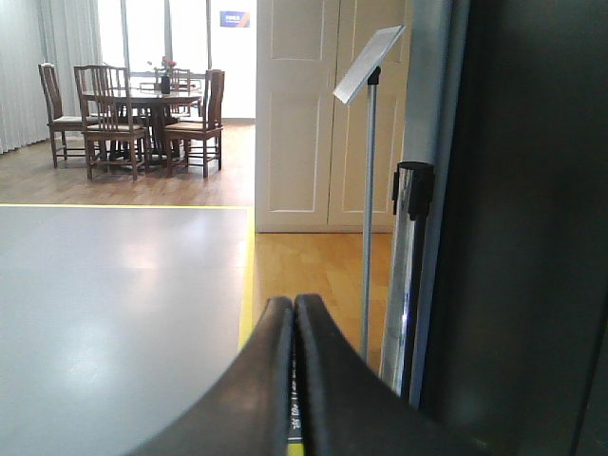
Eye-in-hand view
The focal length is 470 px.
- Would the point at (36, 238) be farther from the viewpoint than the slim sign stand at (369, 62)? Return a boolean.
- true
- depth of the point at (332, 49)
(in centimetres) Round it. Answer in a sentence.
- From the lens, the point at (332, 49) is about 251 cm away.
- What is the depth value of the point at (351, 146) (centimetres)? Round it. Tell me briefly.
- The point at (351, 146) sits 268 cm from the camera.
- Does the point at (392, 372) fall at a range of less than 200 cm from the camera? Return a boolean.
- true
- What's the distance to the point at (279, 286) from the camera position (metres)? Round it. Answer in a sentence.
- In camera coordinates, the point at (279, 286) has a depth of 2.16 m.
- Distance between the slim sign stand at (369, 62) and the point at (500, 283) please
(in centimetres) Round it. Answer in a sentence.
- In the real scene, the slim sign stand at (369, 62) and the point at (500, 283) are separated by 56 cm, point to point.
